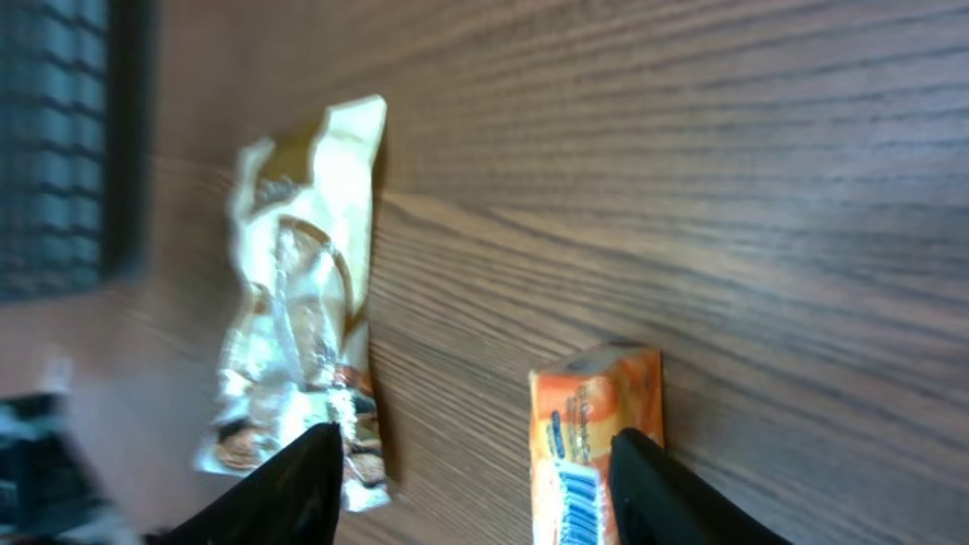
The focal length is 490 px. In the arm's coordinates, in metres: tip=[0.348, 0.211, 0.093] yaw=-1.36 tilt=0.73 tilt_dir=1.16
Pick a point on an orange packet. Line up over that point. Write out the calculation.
Orange packet: at (597, 395)
Going straight down, the gripper lands at: (591, 392)
Gap right in the image ≈ 0.002 m
Gap up in the image ≈ -0.001 m
Image right, in the arm's axes = (cos(yaw), sin(yaw)) = (cos(-1.36), sin(-1.36)) = (0.209, -0.978)
Image up, in the arm's axes = (-sin(yaw), cos(yaw)) = (0.978, 0.209)
Move = gap right × image right + gap up × image up = 0.002 × (0.209, -0.978) + (-0.001) × (0.978, 0.209) = (-0.001, -0.002) m
New position = tip + move = (0.348, 0.211) + (-0.001, -0.002) = (0.347, 0.209) m
Distance to move = √((-0.001)² + (-0.002)²) = 0.002 m
Lined up to begin with (within 0.02 m)? 0.002 < 0.02, so yes
